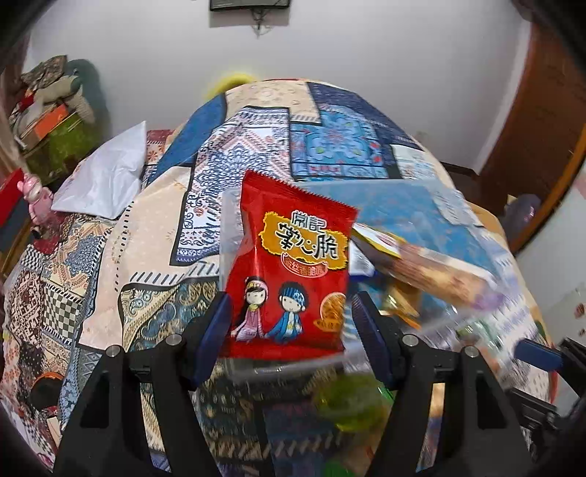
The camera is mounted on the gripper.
sensor-to-red snack packet at <289, 272> distance ... 13 cm.
sensor-to-point at <323, 97> distance ... 45 cm.
sensor-to-point at <206, 337> distance ... 8 cm.
sensor-to-point at <293, 106> distance ... 40 cm.
sensor-to-point at <462, 217> distance ... 32 cm.
sensor-to-point at <475, 252> distance ... 25 cm.
closer one (the point at <201, 410>, the point at <203, 95>) ... The point at <201, 410>.
spatial distance the point at <293, 106> to the red snack packet at <289, 272> ... 39 cm.
